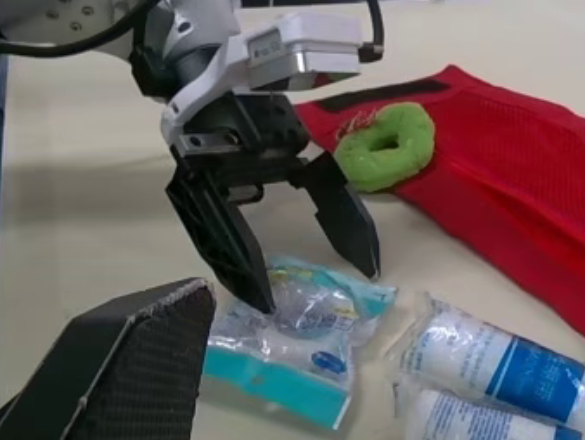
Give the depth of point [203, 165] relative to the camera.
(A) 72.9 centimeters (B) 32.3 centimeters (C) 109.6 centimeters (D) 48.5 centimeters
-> (B) 32.3 centimeters
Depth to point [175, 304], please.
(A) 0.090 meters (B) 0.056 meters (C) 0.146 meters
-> (A) 0.090 meters
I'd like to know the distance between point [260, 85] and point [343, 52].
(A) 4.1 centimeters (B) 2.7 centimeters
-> (A) 4.1 centimeters
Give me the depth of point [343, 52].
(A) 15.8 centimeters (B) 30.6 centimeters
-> (B) 30.6 centimeters
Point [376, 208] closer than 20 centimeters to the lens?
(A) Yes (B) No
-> (B) No
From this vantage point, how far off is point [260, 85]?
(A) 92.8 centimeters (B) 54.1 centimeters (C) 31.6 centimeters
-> (C) 31.6 centimeters
